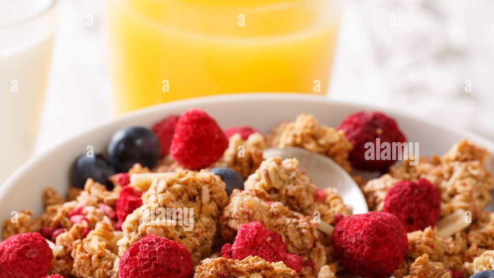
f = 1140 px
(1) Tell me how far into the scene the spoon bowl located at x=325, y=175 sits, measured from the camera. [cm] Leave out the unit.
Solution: 35.0
